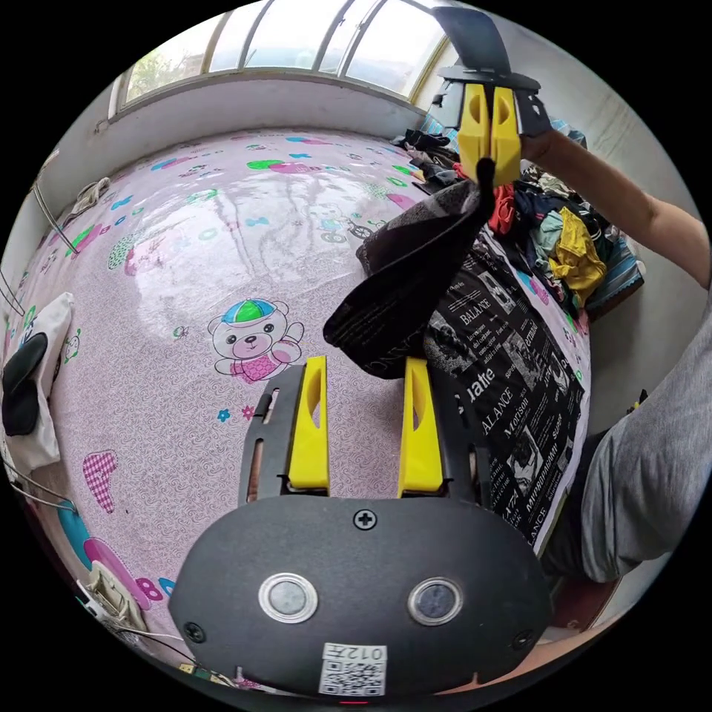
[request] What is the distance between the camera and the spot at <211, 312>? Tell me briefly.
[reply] Around 212 millimetres.
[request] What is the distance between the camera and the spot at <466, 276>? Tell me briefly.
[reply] Around 382 millimetres.
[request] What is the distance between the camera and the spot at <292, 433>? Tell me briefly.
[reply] Around 79 millimetres.
